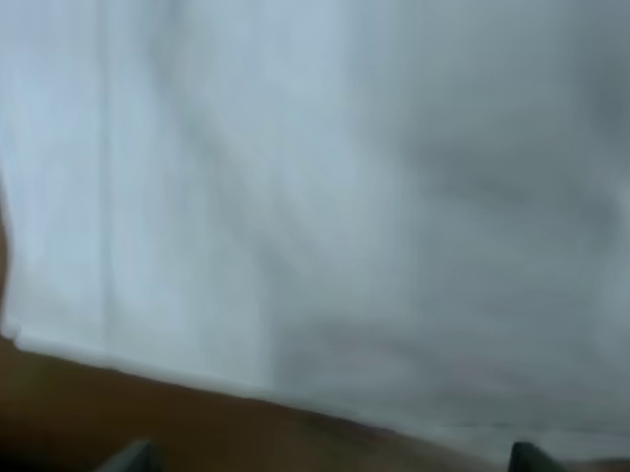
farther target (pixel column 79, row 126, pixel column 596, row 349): pixel column 596, row 349
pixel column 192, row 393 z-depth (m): 0.208
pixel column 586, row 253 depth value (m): 0.167
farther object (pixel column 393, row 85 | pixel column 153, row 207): pixel column 153, row 207
